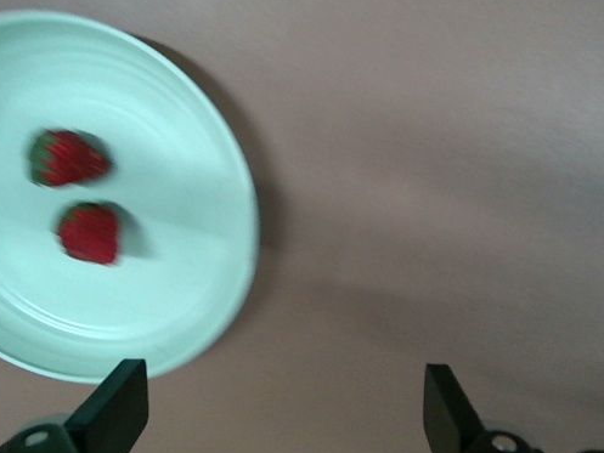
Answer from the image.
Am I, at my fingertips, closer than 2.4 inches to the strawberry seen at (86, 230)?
no
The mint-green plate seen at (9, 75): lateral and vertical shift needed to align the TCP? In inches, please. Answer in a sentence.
Move the gripper 5.8 inches to the left and 4.9 inches up.
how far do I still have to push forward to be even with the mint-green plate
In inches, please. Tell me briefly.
Roughly 3.4 inches.
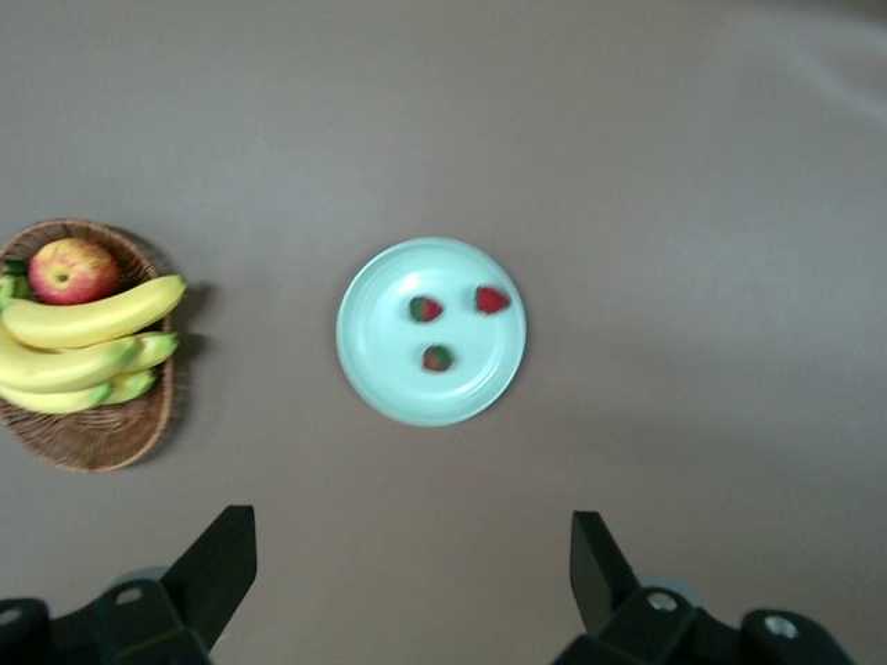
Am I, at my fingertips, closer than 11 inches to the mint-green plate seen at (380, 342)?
no
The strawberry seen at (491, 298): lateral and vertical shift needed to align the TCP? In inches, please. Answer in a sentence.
Move the gripper 2.2 inches to the right and 2.7 inches up.
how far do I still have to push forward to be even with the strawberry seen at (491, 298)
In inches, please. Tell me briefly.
Roughly 15.8 inches.
